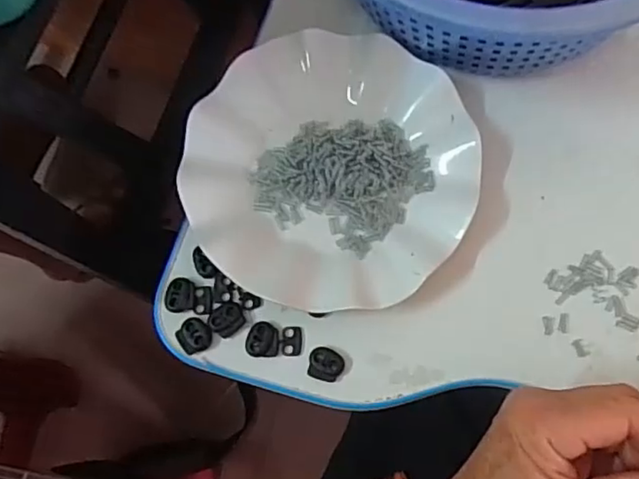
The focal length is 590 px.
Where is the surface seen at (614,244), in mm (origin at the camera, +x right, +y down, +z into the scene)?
(187, 3, 354)

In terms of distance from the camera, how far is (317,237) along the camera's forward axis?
37.6 centimetres

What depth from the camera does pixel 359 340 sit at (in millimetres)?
356

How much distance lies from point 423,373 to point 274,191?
0.488 ft

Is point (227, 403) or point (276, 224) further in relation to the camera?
point (227, 403)

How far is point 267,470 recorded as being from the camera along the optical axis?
0.99 m

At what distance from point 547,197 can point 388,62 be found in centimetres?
13.8

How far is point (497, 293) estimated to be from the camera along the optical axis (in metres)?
0.35

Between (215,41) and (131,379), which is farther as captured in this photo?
(131,379)

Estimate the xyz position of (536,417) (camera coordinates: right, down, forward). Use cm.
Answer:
(9.5, 7.8, 24.6)

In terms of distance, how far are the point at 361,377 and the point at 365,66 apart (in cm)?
20.7

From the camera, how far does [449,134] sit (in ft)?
1.23

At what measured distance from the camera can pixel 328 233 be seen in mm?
376

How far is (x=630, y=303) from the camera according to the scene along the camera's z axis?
1.120 feet

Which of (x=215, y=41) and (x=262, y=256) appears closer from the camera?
(x=262, y=256)

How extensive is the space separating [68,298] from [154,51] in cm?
54.3

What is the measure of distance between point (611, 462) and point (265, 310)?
8.39 inches

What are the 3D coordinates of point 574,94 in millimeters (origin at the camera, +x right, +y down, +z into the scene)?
(174, -99, 386)

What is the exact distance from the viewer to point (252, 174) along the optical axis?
1.279 ft

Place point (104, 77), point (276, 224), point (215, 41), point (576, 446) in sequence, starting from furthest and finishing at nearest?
point (104, 77)
point (215, 41)
point (276, 224)
point (576, 446)

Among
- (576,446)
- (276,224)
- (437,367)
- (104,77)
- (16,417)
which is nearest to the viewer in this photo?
(576,446)

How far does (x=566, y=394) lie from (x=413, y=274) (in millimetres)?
114

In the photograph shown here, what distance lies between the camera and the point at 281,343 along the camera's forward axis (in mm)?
360
